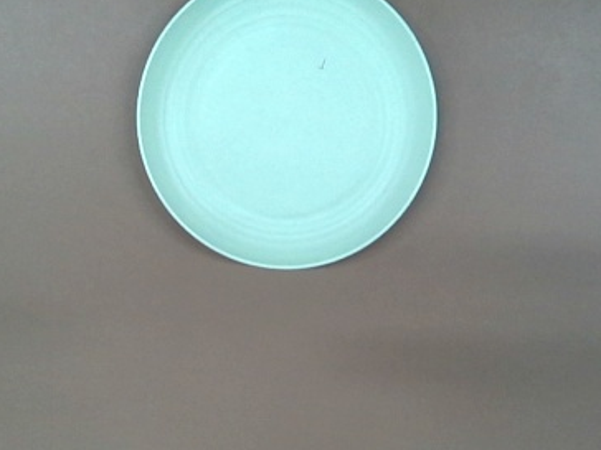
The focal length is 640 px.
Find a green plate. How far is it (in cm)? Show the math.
Position in the image: (288, 117)
Edge pixels: (179, 9), (393, 223)
Apparent size = √((393 - 179)² + (223 - 9)²) = 303 px
Real size ≈ 22.7 cm
Distance = focal length × real size / apparent size = 640 × 22.7 / 303 = 47.9 cm
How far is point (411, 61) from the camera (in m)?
0.476
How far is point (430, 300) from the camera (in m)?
0.532
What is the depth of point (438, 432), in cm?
55.7
